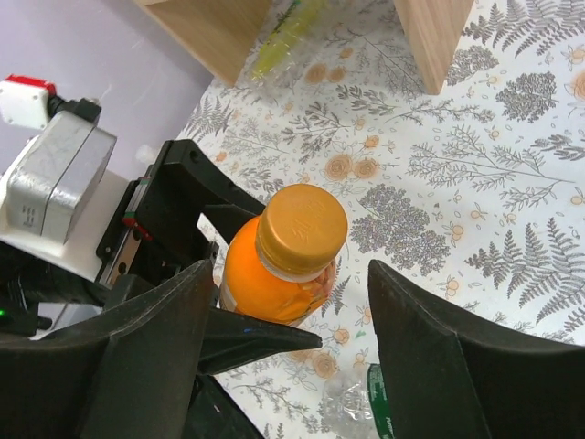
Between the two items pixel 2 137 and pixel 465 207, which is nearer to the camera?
pixel 465 207

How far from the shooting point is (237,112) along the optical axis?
644 millimetres

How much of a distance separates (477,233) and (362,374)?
0.195 metres

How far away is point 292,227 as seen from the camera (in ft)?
0.515

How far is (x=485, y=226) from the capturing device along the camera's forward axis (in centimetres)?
37.4

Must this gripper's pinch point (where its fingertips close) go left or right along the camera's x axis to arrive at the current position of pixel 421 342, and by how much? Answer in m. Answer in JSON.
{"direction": "right", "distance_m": 0.033}

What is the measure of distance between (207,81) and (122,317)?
2.464 feet

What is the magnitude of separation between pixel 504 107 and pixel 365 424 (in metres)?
0.380

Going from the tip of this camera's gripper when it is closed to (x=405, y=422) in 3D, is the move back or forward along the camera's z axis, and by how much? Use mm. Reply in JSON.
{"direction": "back", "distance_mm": 50}

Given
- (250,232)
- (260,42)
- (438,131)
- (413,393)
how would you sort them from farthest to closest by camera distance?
(260,42) → (438,131) → (250,232) → (413,393)

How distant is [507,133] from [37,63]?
664 millimetres

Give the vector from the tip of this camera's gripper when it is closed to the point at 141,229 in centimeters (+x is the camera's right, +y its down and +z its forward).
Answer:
(-7.8, -1.6, 3.9)

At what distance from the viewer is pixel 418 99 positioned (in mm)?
462

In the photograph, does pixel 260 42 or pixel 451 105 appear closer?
pixel 451 105

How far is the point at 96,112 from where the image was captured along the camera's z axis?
0.524ft

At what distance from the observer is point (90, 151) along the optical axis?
0.461ft

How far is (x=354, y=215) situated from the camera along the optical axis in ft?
1.502

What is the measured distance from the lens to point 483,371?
58mm

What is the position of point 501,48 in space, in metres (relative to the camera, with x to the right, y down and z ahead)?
(0.250, -0.210, 0.425)

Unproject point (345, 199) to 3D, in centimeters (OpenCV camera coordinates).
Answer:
(6.9, -3.1, 47.1)

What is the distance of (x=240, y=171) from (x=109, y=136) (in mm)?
448

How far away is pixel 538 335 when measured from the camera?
0.322 metres

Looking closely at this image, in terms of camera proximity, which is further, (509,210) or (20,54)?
(20,54)

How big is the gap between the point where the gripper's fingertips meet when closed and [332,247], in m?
0.022

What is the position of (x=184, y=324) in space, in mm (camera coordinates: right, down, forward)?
(-34, 31, 111)

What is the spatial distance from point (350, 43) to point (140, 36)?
1.217ft

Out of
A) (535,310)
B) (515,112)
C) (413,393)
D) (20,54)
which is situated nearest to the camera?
(413,393)
